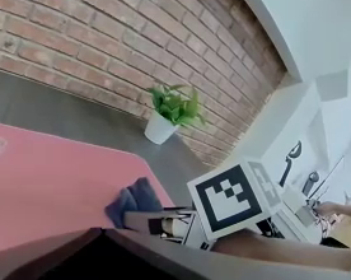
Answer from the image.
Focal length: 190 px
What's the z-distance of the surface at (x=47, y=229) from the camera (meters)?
0.183 m, roughly.
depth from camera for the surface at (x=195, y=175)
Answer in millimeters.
Roughly 664 mm.
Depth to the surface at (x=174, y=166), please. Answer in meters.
0.617 m, roughly.
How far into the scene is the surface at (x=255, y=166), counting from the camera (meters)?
Maybe 0.217 m.
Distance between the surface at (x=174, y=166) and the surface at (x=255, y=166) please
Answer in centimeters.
41.3 cm
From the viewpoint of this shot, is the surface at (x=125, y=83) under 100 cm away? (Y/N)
Y
